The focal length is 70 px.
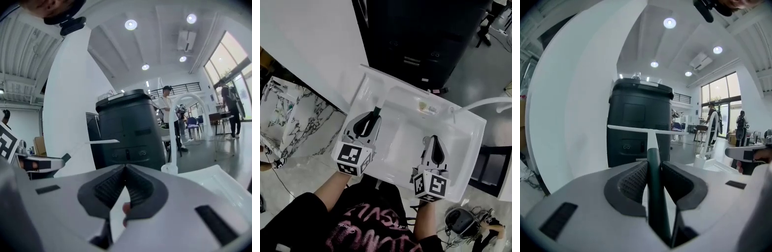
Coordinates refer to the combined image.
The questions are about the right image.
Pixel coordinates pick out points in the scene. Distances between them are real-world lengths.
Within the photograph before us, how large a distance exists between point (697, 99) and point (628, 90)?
6.571 metres

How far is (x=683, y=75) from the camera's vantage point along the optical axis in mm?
4867

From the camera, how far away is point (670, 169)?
0.274ft

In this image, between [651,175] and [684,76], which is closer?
[651,175]

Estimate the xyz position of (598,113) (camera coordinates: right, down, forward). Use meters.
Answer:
(-0.174, -0.044, 0.253)

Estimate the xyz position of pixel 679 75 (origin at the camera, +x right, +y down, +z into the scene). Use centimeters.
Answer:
(263.2, -413.7, 491.7)

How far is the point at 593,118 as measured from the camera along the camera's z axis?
0.709ft

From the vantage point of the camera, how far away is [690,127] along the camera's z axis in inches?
198.67

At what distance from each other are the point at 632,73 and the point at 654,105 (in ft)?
18.027

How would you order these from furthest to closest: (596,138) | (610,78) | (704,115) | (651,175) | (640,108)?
(704,115), (640,108), (610,78), (596,138), (651,175)

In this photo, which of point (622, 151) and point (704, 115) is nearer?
point (622, 151)

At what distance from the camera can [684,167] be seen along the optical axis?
3.12 inches

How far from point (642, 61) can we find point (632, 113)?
18.457 feet

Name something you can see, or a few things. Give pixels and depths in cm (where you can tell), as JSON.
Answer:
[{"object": "dark green handle", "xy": [654, 192], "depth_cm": 8.1}, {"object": "thin white blade", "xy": [642, 130]}]

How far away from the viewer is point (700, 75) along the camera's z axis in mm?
4022

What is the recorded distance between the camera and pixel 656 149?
124mm

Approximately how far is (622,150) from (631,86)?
1.492 feet

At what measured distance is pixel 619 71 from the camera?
14.602ft
